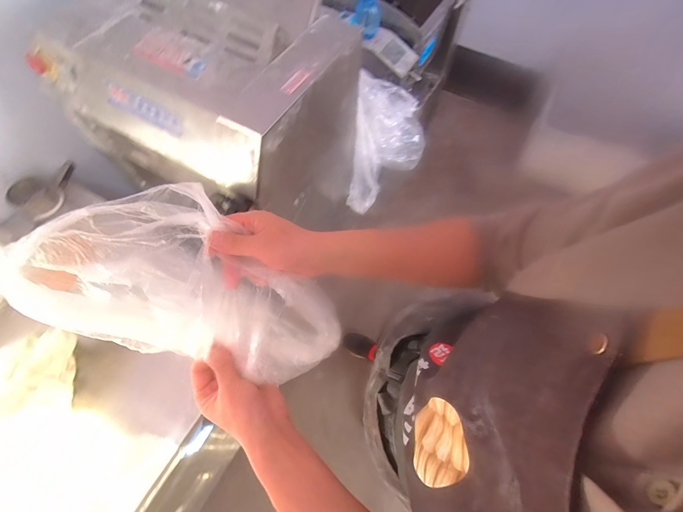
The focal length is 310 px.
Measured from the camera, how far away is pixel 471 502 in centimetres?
25.1

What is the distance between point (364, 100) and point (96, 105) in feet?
1.994

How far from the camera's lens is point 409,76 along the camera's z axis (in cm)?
122.4

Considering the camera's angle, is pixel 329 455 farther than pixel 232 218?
Yes

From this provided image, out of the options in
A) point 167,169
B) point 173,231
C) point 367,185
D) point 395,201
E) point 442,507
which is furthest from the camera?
point 395,201

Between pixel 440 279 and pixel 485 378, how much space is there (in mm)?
158

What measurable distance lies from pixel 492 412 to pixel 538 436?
0.062 meters

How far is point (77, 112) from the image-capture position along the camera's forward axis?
681mm

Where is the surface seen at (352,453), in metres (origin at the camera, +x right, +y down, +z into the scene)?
(0.048, 0.851, 1.342)

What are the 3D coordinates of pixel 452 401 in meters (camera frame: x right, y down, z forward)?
(0.109, 0.144, 0.307)

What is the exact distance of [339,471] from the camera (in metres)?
1.304

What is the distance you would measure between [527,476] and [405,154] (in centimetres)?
96.8

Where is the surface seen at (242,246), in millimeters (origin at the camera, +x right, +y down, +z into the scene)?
(-114, -11, 356)

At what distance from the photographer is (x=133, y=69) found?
0.583 metres

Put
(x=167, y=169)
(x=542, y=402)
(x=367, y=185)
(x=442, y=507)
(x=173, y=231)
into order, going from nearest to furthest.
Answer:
1. (x=542, y=402)
2. (x=442, y=507)
3. (x=173, y=231)
4. (x=167, y=169)
5. (x=367, y=185)

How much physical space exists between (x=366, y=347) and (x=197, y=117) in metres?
1.153

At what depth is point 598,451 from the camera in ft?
0.556

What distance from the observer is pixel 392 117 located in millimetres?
893

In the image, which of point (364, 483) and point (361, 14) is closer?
point (361, 14)

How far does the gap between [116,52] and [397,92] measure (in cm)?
72.1

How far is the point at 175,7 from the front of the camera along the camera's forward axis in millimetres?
620

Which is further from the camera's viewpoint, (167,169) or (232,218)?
(167,169)

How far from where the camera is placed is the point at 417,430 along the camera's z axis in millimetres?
333
